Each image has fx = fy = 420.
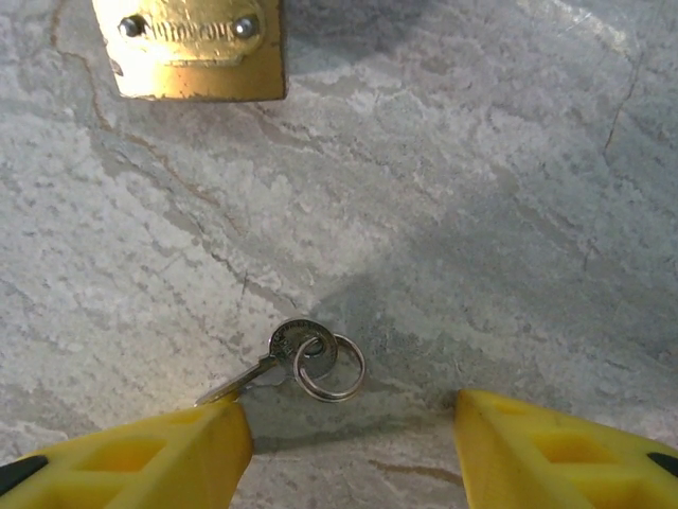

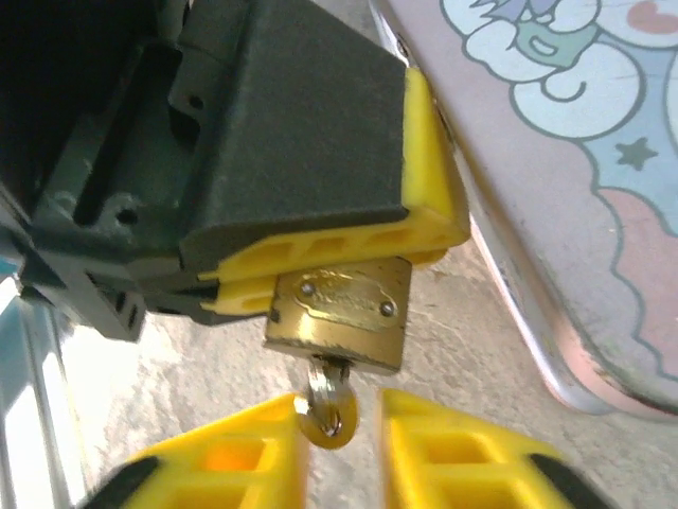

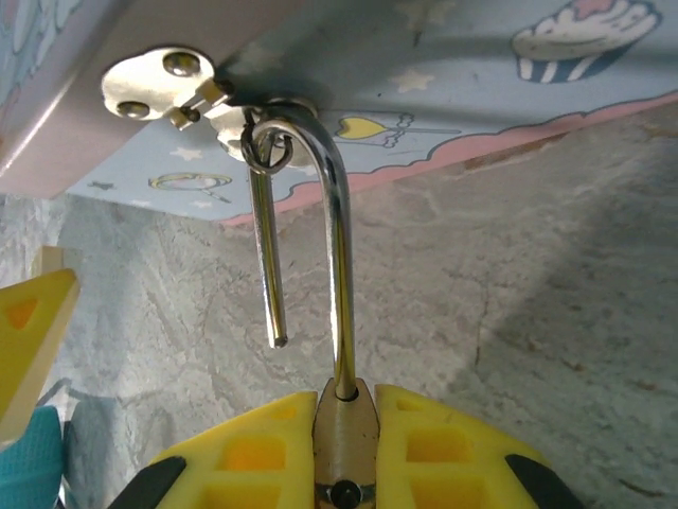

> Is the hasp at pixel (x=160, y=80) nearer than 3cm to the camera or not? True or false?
false
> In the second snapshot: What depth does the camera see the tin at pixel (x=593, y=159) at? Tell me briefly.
Roughly 6.6cm from the viewpoint.
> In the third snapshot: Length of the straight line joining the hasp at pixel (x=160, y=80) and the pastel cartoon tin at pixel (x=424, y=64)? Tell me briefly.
Approximately 3.7cm.
